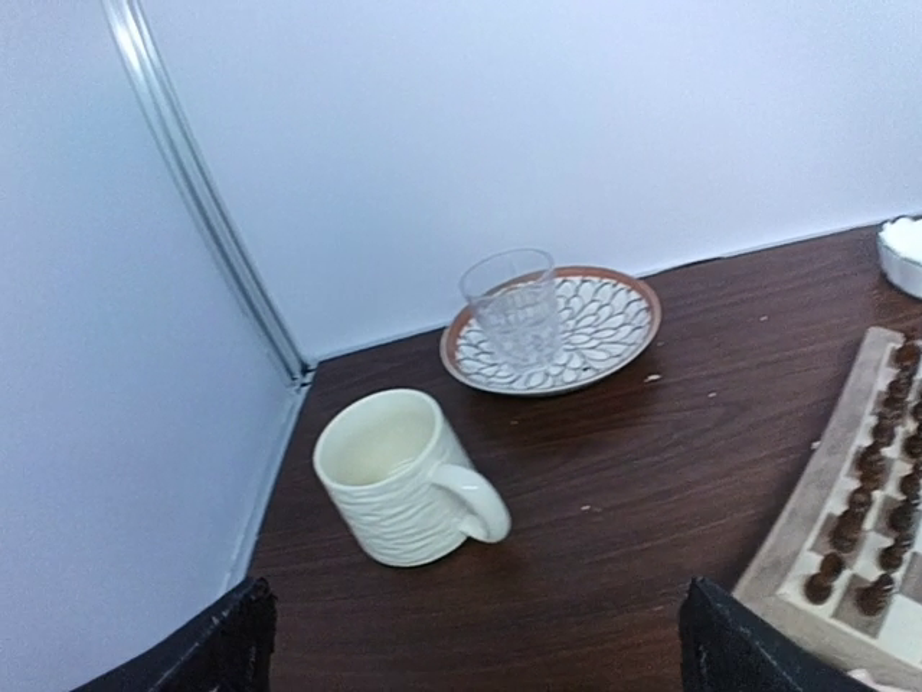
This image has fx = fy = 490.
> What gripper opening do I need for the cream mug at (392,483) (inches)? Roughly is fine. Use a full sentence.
Edge to edge, the cream mug at (392,483) spans 4 inches.
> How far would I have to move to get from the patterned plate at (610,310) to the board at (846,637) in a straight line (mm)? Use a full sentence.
From the patterned plate at (610,310) to the board at (846,637) it is 365 millimetres.
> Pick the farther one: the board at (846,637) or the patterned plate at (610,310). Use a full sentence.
Between the board at (846,637) and the patterned plate at (610,310), the greater distance from the camera belongs to the patterned plate.
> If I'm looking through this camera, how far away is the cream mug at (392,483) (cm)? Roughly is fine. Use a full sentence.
Looking through the camera, the cream mug at (392,483) is about 27 centimetres away.
